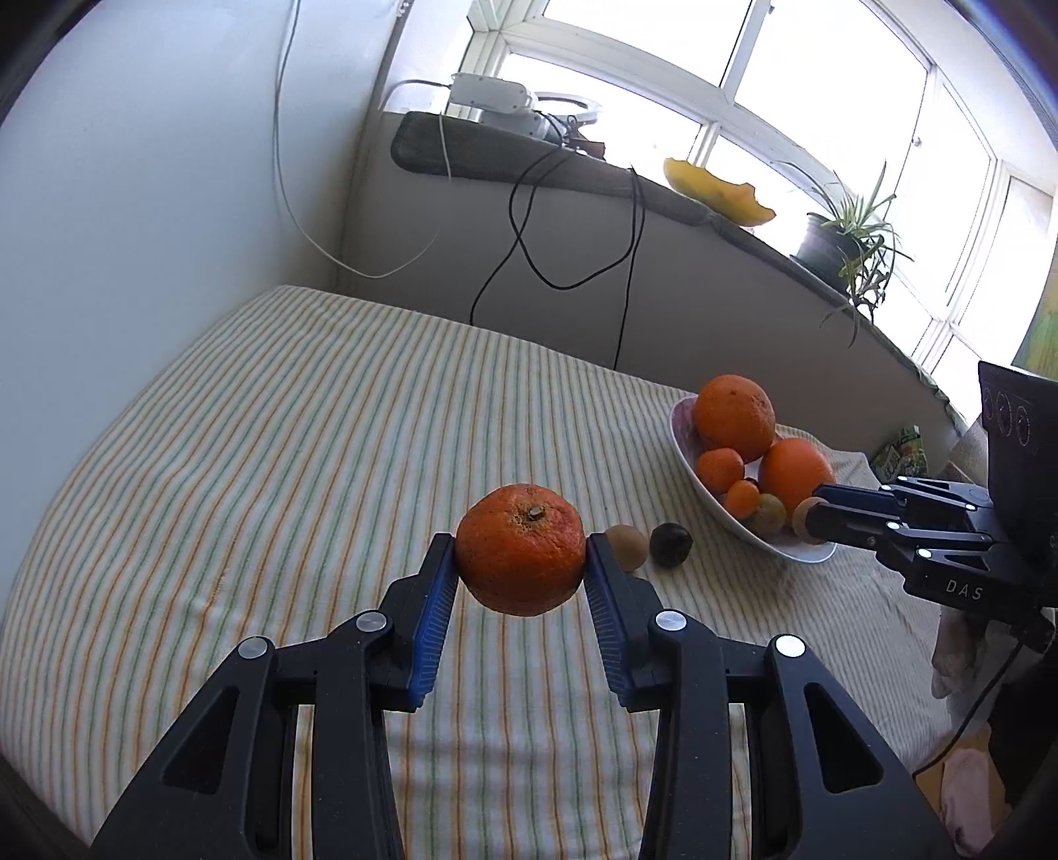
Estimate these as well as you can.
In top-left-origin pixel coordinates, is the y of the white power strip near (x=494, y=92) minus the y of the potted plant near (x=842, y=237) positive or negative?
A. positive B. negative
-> B
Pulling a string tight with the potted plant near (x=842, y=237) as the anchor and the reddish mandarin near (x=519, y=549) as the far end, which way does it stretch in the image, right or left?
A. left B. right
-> A
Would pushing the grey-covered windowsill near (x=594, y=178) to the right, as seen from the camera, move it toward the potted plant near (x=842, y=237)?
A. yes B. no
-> A
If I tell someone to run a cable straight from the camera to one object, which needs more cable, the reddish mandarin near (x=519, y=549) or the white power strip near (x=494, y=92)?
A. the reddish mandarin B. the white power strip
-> B
